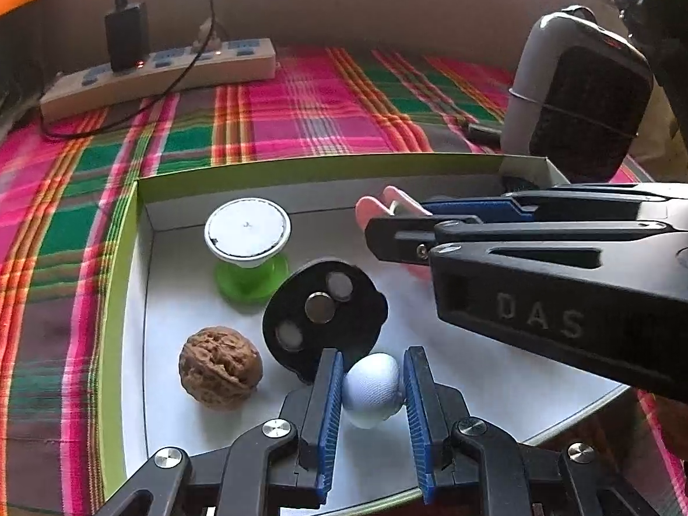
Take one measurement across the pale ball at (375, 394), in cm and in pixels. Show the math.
True size ≈ 2.0 cm
Edge pixels: (358, 361), (389, 418)
Size in the image = √((389 − 358)² + (418 − 361)²) = 65 px
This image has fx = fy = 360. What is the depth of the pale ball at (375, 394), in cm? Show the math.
Distance from the camera = focal length × true size ÷ size in the image = 360 × 2.0 ÷ 65 = 11.1 cm
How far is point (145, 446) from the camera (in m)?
0.098
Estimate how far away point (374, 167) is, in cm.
17.9
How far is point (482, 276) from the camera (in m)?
0.074
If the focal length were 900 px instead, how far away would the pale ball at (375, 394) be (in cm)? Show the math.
Distance from the camera = focal length × true size ÷ size in the image = 900 × 2.0 ÷ 65 = 27.7 cm
